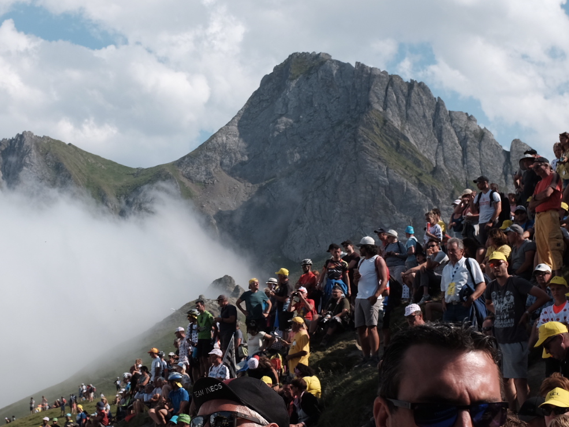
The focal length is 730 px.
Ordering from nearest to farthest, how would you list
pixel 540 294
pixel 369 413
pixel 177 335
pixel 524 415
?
pixel 524 415
pixel 540 294
pixel 369 413
pixel 177 335

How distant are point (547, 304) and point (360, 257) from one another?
8235 mm

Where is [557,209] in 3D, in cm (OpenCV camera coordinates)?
(474, -8, 1346)

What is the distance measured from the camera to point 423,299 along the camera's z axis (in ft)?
51.6

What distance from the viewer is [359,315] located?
1455 cm

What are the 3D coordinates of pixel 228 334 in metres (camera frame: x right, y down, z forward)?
(-1.49, 3.18, 19.15)

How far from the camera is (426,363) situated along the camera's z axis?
6.88 ft

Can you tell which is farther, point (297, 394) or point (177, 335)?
point (177, 335)

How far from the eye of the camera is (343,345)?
16.8 m

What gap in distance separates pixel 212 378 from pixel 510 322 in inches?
286

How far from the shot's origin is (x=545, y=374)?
37.5 ft

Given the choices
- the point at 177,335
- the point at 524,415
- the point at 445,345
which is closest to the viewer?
the point at 445,345

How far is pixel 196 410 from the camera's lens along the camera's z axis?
12.0 feet

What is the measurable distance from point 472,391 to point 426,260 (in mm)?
14522

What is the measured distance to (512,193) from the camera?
1766cm

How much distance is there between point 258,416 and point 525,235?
38.1 feet

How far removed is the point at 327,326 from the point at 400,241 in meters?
2.99

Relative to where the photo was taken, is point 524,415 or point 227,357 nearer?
point 524,415

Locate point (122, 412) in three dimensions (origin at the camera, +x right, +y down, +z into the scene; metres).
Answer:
(-5.84, 7.18, 26.02)

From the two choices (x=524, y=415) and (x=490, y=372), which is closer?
(x=490, y=372)

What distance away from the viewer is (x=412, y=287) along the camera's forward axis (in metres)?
16.8

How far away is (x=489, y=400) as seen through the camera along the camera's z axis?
206 centimetres

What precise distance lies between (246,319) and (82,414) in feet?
47.3
